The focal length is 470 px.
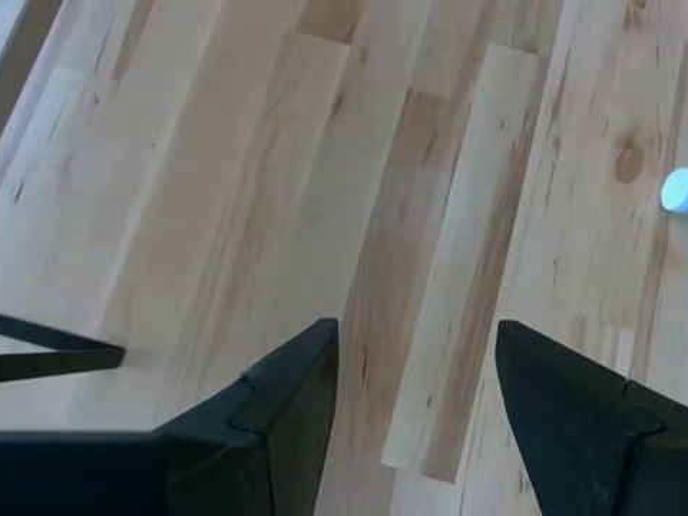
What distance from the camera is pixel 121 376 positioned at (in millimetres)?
271

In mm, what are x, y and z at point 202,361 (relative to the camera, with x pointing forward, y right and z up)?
(272, -80, -59)

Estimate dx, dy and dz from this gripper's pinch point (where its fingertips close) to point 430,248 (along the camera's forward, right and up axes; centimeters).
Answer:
(17.2, 3.4, 2.6)

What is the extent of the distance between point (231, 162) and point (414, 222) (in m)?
0.12

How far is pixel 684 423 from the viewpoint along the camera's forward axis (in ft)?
0.19

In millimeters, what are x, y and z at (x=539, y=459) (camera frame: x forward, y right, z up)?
(82, 36, -37)

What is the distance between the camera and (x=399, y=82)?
0.30 meters

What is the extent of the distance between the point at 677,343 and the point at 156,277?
12.41 inches

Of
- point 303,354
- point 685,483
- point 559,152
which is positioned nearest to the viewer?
point 685,483

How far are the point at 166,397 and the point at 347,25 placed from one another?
10.20 inches

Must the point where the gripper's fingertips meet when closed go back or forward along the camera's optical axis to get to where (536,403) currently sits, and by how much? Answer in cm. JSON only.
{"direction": "back", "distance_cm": 2.5}

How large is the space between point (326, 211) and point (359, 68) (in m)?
0.10

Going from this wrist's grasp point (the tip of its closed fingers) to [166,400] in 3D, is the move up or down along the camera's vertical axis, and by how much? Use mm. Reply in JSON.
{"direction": "down", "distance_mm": 60}

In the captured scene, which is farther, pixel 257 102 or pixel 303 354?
pixel 257 102

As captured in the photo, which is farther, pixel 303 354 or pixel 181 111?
pixel 181 111

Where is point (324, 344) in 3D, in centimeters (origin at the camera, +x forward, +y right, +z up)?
(8.9, -0.3, -1.6)

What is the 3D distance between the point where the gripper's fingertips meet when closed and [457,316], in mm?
172

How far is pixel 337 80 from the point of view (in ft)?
1.00

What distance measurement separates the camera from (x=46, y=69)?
1.020 feet

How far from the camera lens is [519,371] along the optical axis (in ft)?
0.29

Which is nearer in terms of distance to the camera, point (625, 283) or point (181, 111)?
point (625, 283)

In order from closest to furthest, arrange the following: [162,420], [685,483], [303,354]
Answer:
[685,483]
[303,354]
[162,420]

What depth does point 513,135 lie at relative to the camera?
0.29 meters

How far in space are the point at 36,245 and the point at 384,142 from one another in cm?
21.7

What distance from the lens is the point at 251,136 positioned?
0.978 ft

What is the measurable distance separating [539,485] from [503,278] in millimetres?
204

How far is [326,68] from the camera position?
30.6 centimetres
